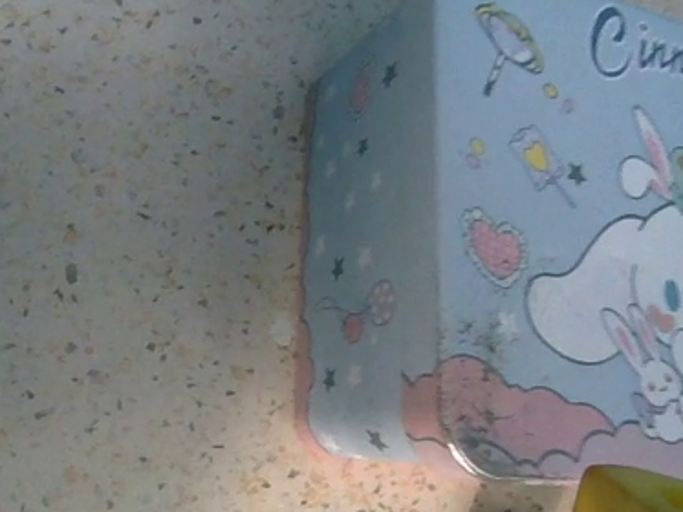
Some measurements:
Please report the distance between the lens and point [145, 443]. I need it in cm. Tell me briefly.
18.7 centimeters.
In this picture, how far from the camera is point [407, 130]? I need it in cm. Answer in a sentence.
It's about 17.4 centimeters away.
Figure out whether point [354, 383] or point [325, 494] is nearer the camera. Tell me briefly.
Point [354, 383].
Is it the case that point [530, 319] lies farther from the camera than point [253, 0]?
No.
